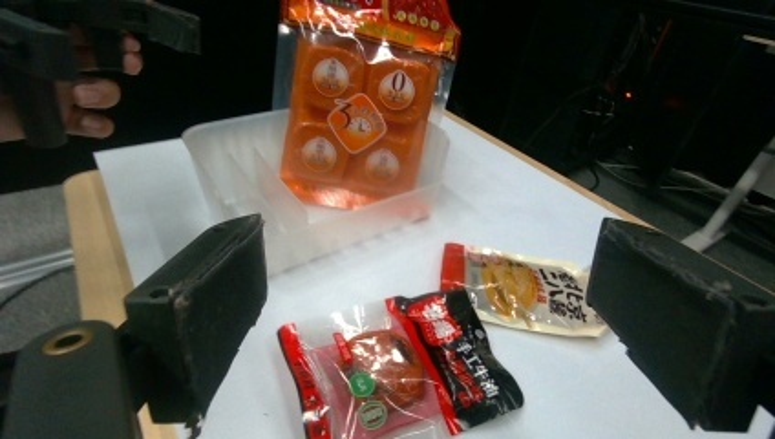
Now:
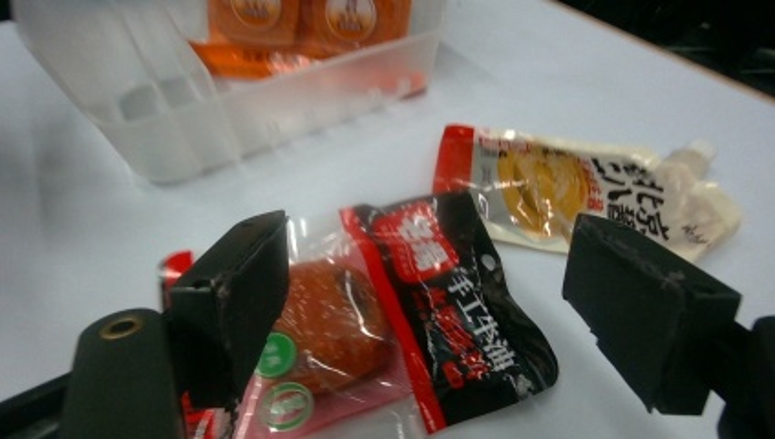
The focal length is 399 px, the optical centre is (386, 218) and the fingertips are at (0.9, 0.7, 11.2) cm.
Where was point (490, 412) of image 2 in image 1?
[485, 422]
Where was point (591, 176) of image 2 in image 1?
[538, 281]
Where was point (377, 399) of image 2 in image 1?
[421, 414]
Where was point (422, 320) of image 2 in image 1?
[443, 368]
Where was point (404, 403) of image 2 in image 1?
[436, 417]
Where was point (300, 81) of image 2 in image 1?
[357, 215]
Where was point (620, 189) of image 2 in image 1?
[556, 290]
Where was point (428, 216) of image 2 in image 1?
[440, 305]
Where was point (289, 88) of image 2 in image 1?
[350, 219]
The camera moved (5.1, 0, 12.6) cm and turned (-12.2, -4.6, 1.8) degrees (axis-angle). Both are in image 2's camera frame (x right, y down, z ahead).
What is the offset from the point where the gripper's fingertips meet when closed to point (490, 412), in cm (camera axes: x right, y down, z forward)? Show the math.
Match in image 1: (485, 422)
Lens distortion: small
Without the rotation = (485, 422) rotated by (12.2, 4.6, -1.8) degrees = (515, 324)
Disparity in y = 324 - 412 = -88 px
Pixels from centre = 324 - 218 = 106 px
Depth = (focal length * move down - pixels from centre * move ahead) / disparity = (399 * 0 - 106 * 12.6) / (-88) = (0 - 1335.6) / (-88) = -1335.6 / (-88) = 15.2 cm
Right of the camera = (x - centre x) * depth / focal length = (490 - 386) * 15.2 / 399 = 4.0 cm
Down from the camera = (y - centre y) * depth / focal length = (412 - 218) * 15.2 / 399 = 7.4 cm
From the fingertips = (right, down, depth) - fingertips = (4.0, 7.4, 15.2) - (0.9, 0.7, 11.2) = (3.1, 6.7, 4.0) cm
Between the fingers? no
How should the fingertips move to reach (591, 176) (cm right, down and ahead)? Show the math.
Match in image 1: (538, 281)
Lens distortion: small
Without the rotation = (538, 281) rotated by (12.2, 4.6, -1.8) degrees = (575, 191)
Disparity in x = 575 - 591 = -16 px
Pixels from centre = 575 - 386 = 189 px
Depth = (focal length * move right - pixels from centre * move ahead) / disparity = (399 * 5.1 - 189 * 12.6) / (-16) = (2034.9 - 2381.4) / (-16) = -346.5 / (-16) = 21.7 cm
Right of the camera = (x - centre x) * depth / focal length = (591 - 386) * 21.7 / 399 = 11.1 cm
Down from the camera = (y - centre y) * depth / focal length = (176 - 218) * 21.7 / 399 = -2.3 cm
From the fingertips = (right, down, depth) - fingertips = (11.1, -2.3, 21.7) - (0.9, 0.7, 11.2) = (10.2, -3.0, 10.5) cm
Between the fingers? no
